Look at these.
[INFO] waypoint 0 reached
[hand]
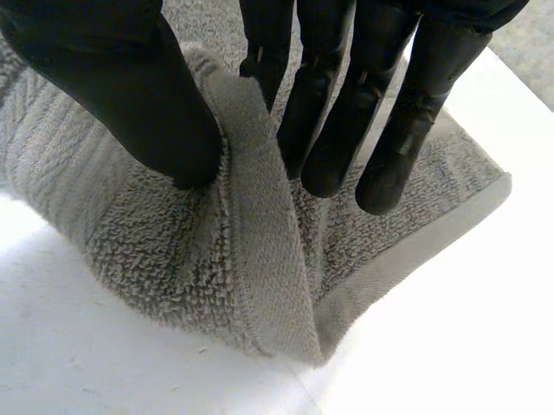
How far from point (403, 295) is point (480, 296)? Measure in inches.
2.4 inches
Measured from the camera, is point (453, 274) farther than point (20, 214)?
yes
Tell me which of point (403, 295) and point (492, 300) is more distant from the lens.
point (492, 300)
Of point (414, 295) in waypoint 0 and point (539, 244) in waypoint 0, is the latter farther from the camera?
yes
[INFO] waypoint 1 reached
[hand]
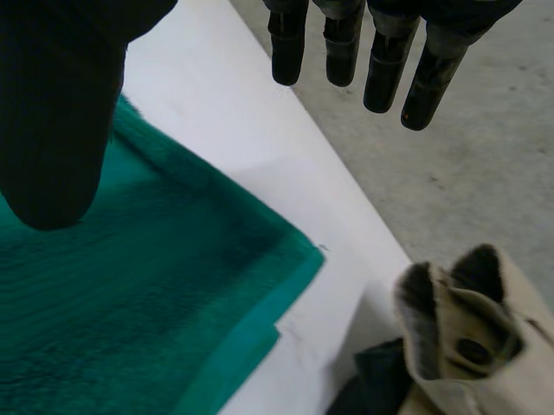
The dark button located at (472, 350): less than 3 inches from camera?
no
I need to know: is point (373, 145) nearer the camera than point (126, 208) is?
no
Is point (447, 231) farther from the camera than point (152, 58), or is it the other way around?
point (447, 231)
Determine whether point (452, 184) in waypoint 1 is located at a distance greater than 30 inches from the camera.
no
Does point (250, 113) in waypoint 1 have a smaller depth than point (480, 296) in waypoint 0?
no
